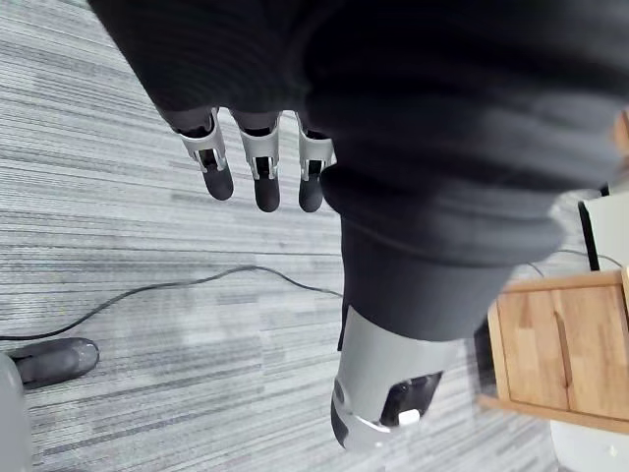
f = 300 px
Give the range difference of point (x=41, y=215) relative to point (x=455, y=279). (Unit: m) about 0.454 meters
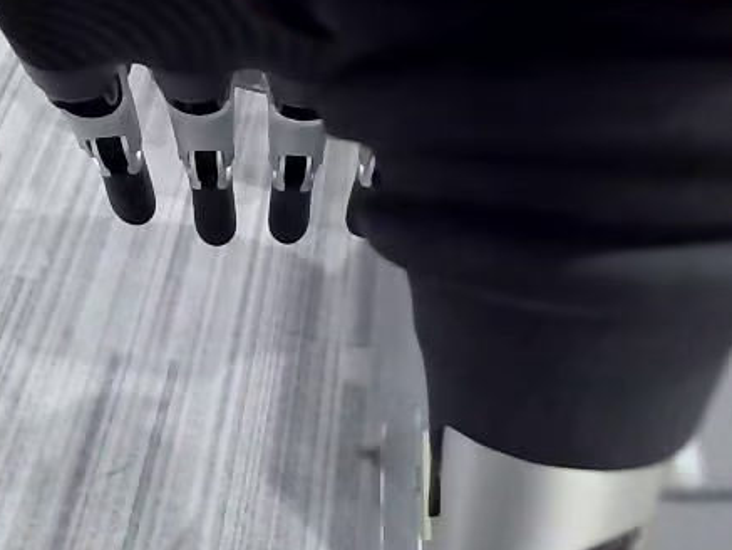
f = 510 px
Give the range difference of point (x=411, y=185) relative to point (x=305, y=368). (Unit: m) about -0.541 meters
